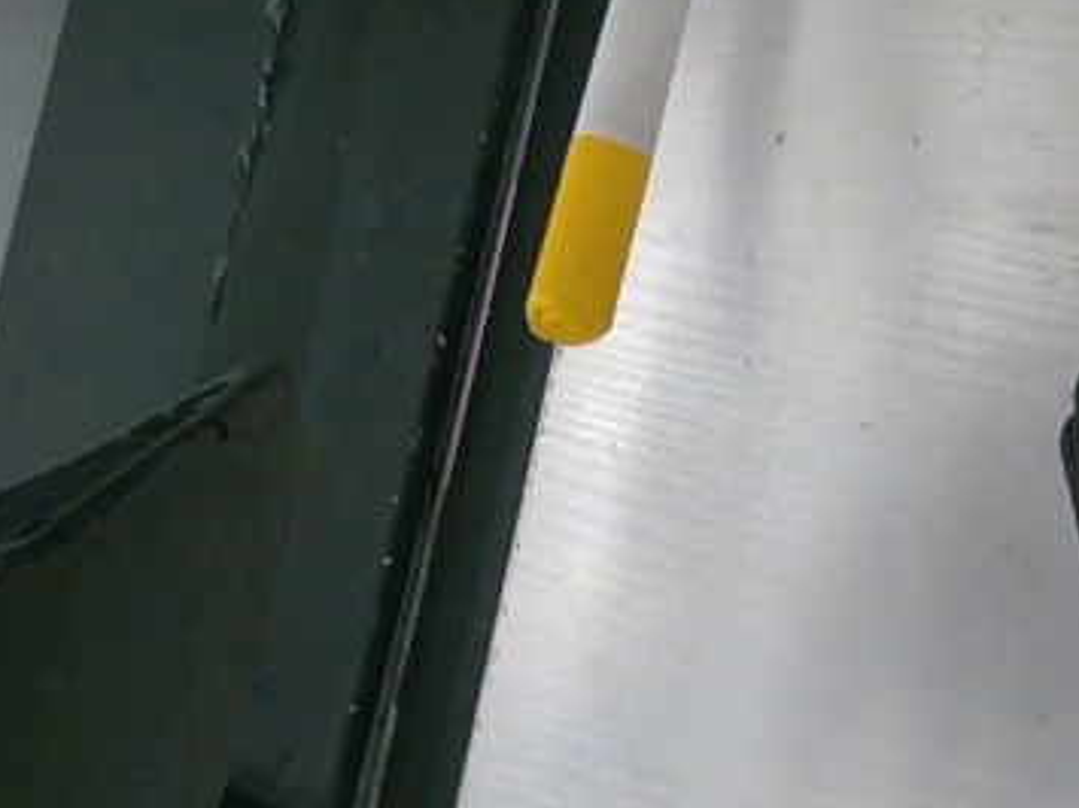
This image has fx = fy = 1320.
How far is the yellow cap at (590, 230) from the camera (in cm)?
20.5
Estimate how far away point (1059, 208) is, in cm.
26.6
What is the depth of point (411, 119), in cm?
31.2
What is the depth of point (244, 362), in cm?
31.9
